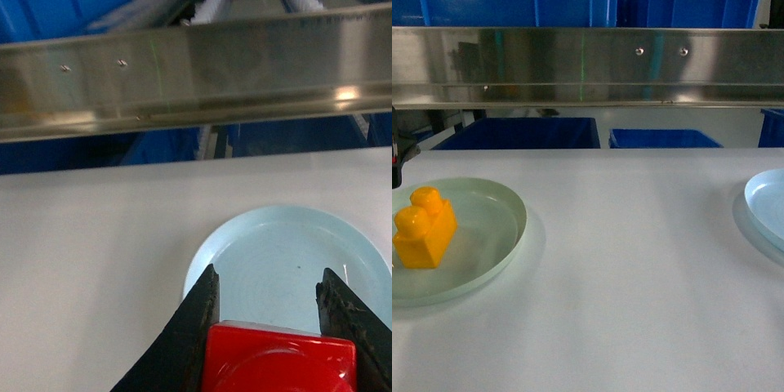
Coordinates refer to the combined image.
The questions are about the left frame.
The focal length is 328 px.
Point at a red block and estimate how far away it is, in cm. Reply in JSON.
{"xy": [280, 359], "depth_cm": 6.6}
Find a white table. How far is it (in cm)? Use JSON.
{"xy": [69, 246], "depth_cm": 36.5}
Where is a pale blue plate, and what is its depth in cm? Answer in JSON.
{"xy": [289, 270], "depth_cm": 31.4}
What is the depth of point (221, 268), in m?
0.322
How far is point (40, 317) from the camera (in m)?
0.313
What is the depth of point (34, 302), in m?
0.324
